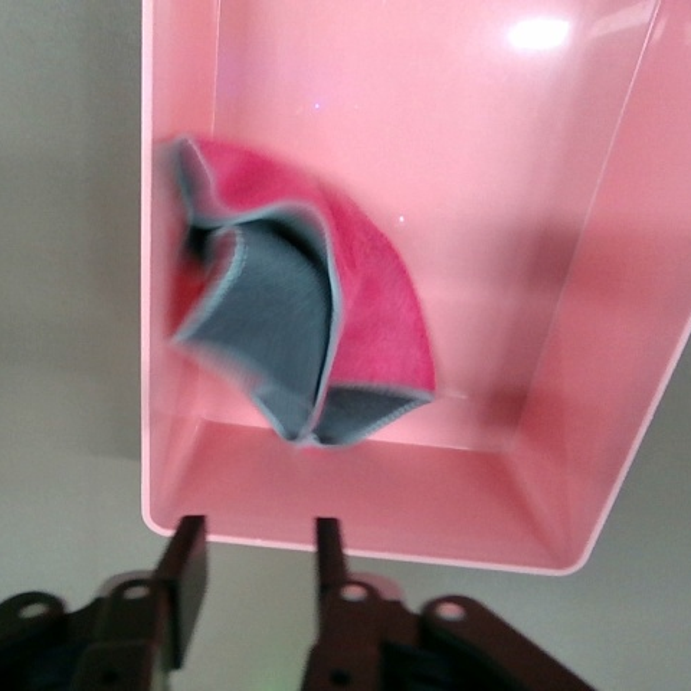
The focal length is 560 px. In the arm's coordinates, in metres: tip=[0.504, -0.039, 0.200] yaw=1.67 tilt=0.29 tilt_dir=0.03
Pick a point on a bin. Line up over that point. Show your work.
Bin: pixel (642, 288)
Spot straight below the gripper: (278, 388)
Gap right in the picture: about 0.172 m
Gap up in the picture: about 0.041 m
Picture right, in the arm's axes = (cos(yaw), sin(yaw)) = (cos(1.67), sin(1.67)) = (-0.099, 0.995)
Picture up, in the arm's axes = (-sin(yaw), cos(yaw)) = (-0.995, -0.099)
Move = gap right * picture right + gap up * picture up = 0.172 * (-0.099, 0.995) + 0.041 * (-0.995, -0.099) = (-0.058, 0.167) m
Goal = tip + move = (0.504, -0.039) + (-0.058, 0.167) = (0.446, 0.128) m
Distance to move = sqrt((-0.058)^2 + 0.167^2) = 0.177 m
Lined up already (within 0.02 m)? 0.177 >= 0.02, so no
